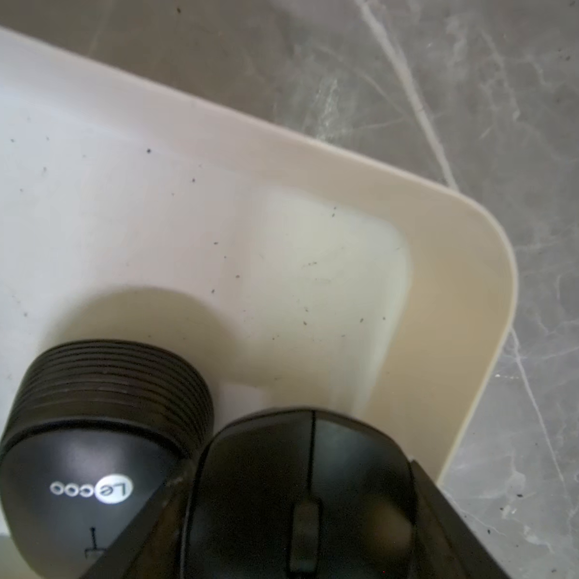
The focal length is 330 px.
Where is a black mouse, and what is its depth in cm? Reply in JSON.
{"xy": [280, 471], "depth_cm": 7.4}
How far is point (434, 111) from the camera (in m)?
0.109
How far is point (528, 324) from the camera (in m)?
0.136
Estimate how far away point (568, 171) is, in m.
0.121
